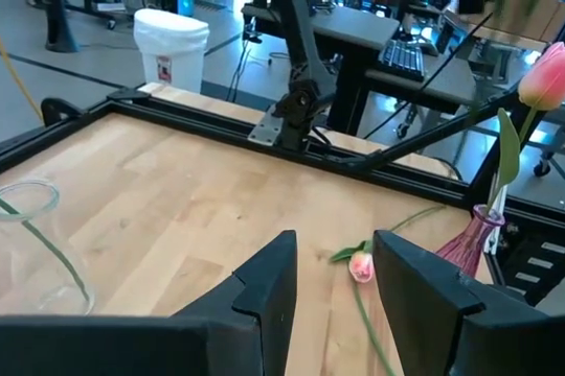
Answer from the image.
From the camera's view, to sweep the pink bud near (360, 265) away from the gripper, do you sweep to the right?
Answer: yes
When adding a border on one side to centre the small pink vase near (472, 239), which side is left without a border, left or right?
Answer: left
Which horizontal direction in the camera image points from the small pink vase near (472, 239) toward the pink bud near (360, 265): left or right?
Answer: left
